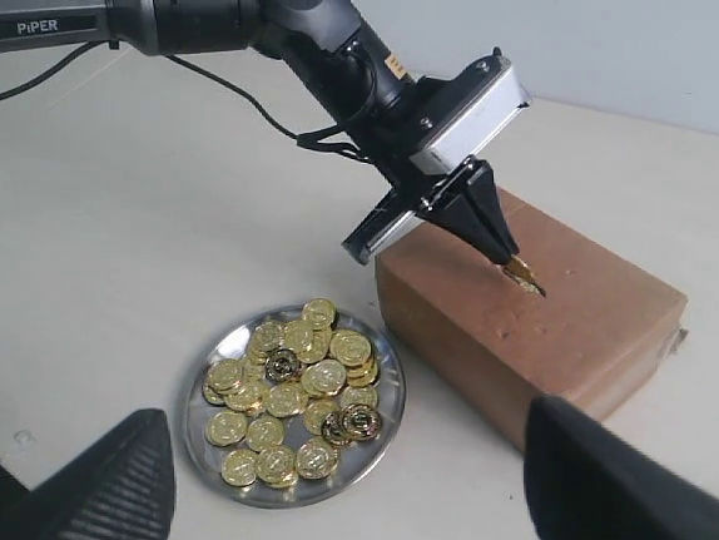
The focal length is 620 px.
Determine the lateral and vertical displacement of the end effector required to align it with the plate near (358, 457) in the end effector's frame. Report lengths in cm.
The sideways and vertical offset from the gripper's axis to the plate near (358, 457) is 1.9 cm to the right and 24.9 cm down.
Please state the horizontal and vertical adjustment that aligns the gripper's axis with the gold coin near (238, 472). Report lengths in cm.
It's 8.2 cm to the left and 26.4 cm down in the gripper's frame.
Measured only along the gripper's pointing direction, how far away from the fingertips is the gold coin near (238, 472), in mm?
Looks like 332 mm.
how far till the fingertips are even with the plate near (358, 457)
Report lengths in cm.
33.1 cm in the pointing direction.
